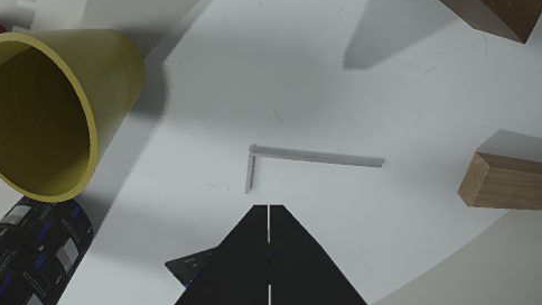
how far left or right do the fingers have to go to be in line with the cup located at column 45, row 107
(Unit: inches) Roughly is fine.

left by 5 inches

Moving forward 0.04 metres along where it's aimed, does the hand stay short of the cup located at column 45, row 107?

no

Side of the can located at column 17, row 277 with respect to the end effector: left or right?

left

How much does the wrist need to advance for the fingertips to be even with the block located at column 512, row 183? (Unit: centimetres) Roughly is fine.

3 centimetres

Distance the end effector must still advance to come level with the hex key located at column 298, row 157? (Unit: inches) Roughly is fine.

2 inches

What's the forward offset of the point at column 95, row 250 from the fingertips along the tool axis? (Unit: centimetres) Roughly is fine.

6 centimetres

